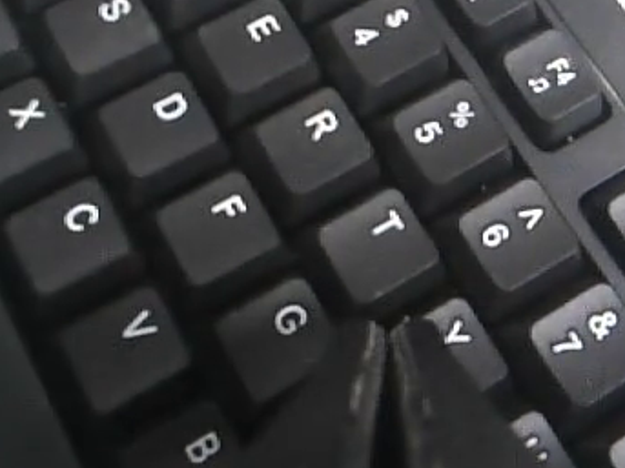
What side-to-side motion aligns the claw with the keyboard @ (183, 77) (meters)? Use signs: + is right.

-0.031

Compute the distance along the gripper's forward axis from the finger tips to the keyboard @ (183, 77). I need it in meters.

0.036

